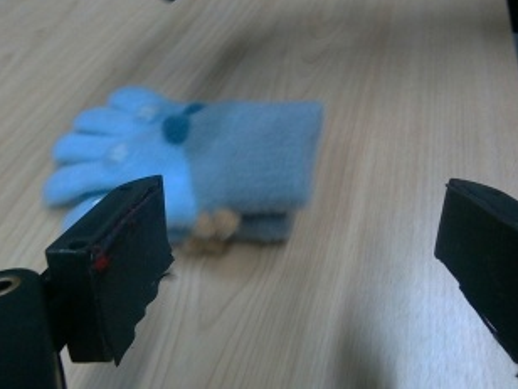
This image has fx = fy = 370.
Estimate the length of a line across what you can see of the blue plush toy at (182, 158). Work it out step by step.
Actual span: about 6.5 cm
Opposite edges: (175, 241), (187, 105)
Span in pixels = sqrt((187 - 175)^2 + (241 - 105)^2) = 137 px
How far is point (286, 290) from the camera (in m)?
0.145
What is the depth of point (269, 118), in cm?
15.8
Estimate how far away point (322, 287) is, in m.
0.145
